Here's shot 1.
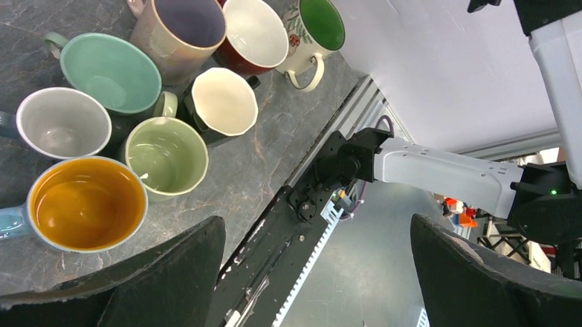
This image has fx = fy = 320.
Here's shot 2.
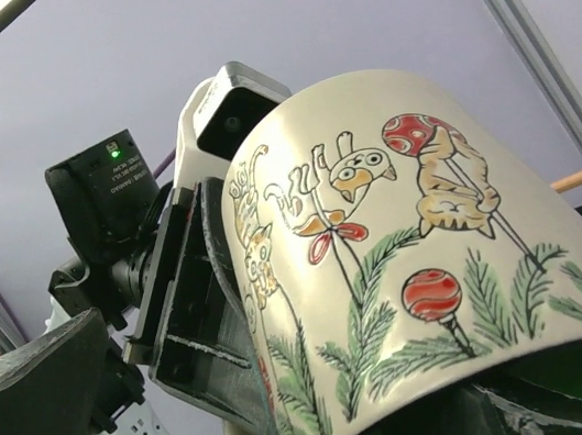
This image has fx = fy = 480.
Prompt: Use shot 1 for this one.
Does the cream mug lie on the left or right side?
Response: Left.

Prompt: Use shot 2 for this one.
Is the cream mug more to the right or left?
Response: Right.

